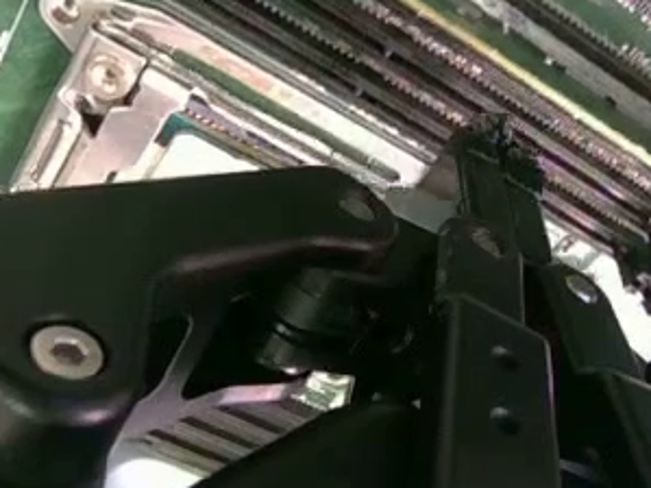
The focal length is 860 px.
> please estimate depth for the spot at x=314, y=473
The estimated depth of the spot at x=314, y=473 from the camera is 3.0 inches.
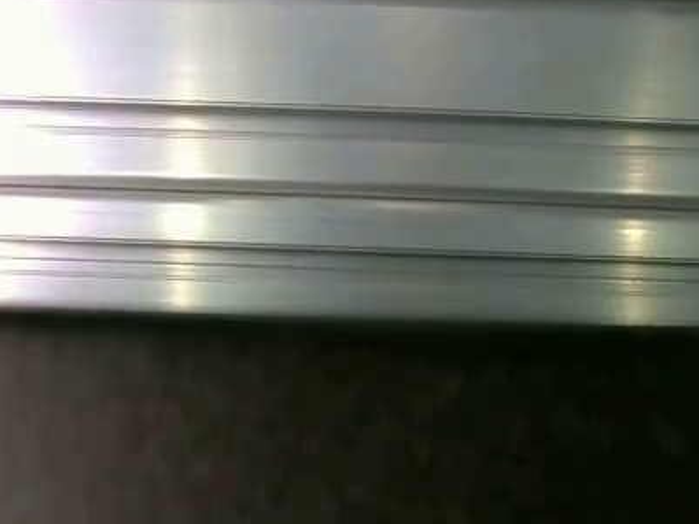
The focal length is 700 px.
> please estimate depth for the spot at x=395, y=39
The estimated depth of the spot at x=395, y=39 from the camera is 8.0 inches.
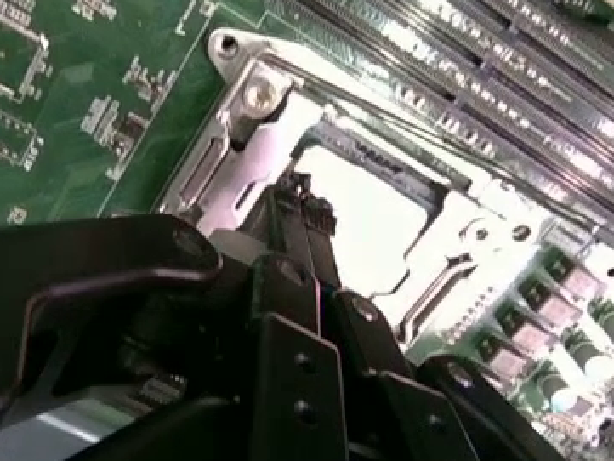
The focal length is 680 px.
> please estimate depth for the spot at x=179, y=14
The estimated depth of the spot at x=179, y=14 from the camera is 6.3 inches.
